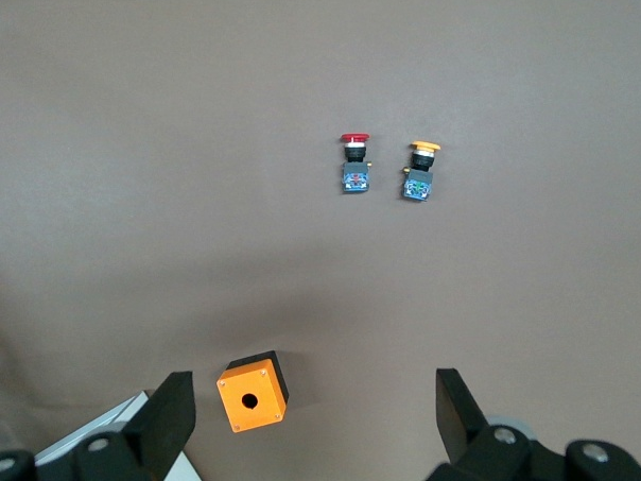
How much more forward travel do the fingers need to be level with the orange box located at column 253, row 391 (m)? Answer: 0.36 meters
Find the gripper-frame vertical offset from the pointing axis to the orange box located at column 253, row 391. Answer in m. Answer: down: 0.20 meters
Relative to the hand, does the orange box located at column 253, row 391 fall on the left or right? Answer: left
